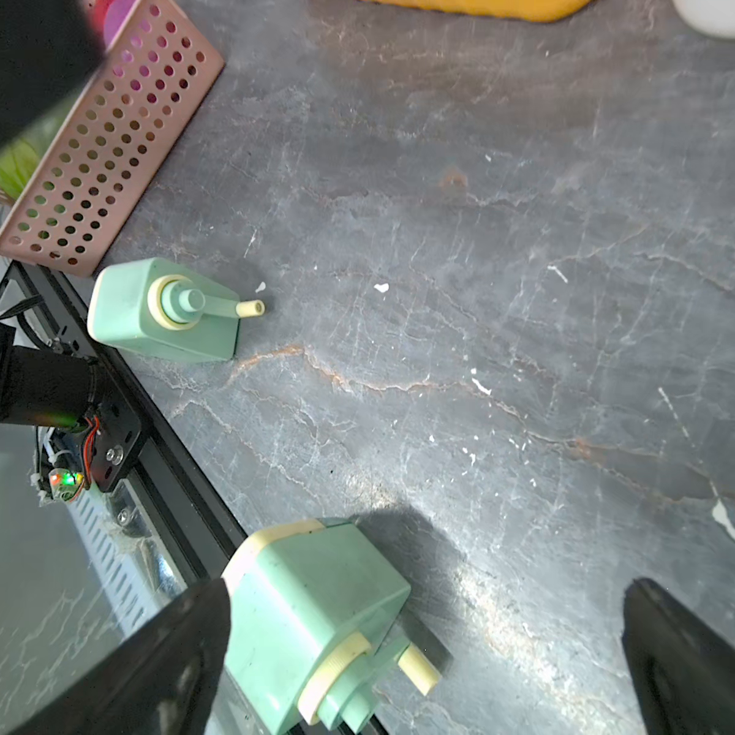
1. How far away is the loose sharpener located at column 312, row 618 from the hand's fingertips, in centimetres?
9.9 centimetres
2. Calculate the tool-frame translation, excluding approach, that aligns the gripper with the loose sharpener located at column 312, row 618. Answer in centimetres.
4.7 centimetres to the left, 7.4 centimetres down
